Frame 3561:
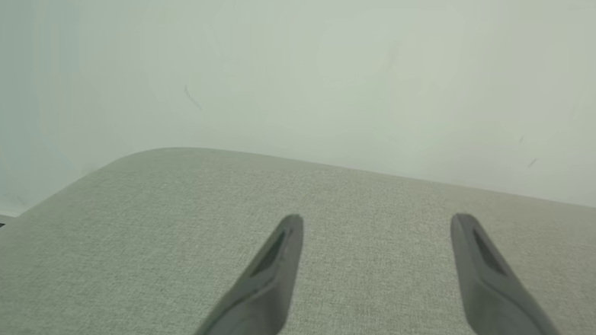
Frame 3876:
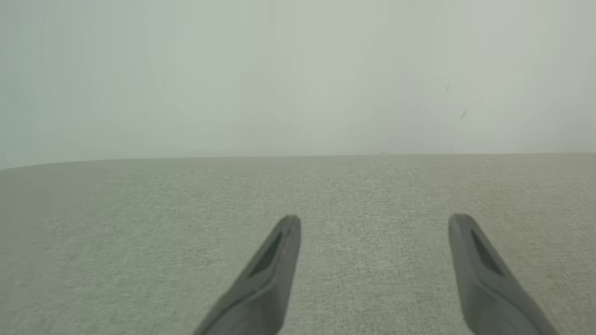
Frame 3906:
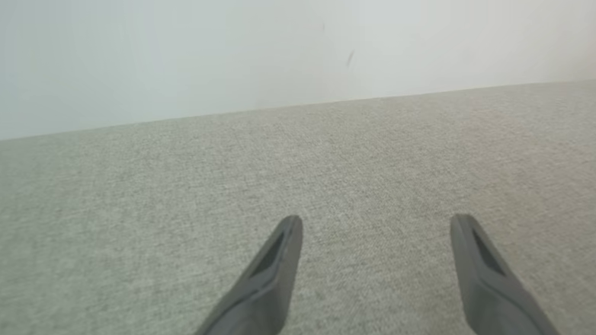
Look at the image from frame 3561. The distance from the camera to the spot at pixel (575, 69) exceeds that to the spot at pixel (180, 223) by 17 centimetres.
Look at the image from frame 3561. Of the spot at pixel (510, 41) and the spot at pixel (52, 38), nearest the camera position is the spot at pixel (510, 41).
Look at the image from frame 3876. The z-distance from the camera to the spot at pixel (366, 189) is 30 centimetres.
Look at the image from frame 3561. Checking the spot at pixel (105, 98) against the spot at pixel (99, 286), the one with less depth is the spot at pixel (99, 286).
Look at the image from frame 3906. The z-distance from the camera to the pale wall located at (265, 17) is 43 centimetres.
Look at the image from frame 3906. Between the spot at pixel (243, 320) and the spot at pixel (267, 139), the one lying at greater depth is the spot at pixel (267, 139).
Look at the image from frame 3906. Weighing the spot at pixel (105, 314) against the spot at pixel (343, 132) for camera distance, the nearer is the spot at pixel (105, 314).
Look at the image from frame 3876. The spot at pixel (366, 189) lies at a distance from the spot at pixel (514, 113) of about 37 centimetres.
